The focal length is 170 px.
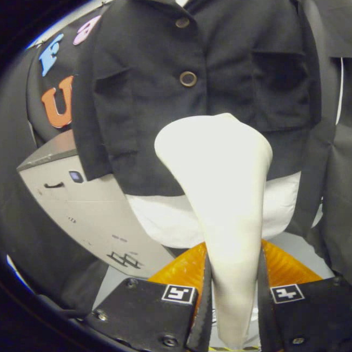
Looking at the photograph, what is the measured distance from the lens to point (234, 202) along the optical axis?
0.368ft

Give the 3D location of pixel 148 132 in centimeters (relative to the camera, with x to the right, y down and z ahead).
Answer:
(-4.3, -7.0, 24.6)

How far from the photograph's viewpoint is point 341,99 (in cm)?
43.8

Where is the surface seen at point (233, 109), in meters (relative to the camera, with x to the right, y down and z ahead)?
(0.074, -0.107, 0.215)

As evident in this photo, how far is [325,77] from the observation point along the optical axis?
0.417 metres

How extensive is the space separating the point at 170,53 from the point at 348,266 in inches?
47.87

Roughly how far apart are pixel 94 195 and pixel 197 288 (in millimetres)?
434

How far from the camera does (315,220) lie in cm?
80.4

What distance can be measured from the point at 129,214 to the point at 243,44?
19.04 inches

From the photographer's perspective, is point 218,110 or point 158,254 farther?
point 158,254

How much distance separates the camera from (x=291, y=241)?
93.7 centimetres

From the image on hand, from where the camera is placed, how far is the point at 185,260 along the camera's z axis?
112 millimetres

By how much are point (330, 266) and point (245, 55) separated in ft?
4.093

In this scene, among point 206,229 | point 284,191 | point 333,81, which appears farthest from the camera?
point 333,81

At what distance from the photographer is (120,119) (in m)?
0.252

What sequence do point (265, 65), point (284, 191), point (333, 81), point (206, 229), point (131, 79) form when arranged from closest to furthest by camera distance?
point (206, 229), point (265, 65), point (131, 79), point (284, 191), point (333, 81)

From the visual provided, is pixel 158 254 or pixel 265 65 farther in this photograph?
pixel 158 254

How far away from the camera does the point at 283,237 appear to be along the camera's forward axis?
98.3 centimetres

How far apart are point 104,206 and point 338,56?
105.9cm

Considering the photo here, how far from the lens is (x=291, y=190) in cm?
25.9

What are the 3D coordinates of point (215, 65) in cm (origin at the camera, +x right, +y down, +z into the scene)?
(3.8, -17.2, 19.0)

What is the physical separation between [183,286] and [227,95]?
9.61 inches

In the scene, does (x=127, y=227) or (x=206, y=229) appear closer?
(x=206, y=229)
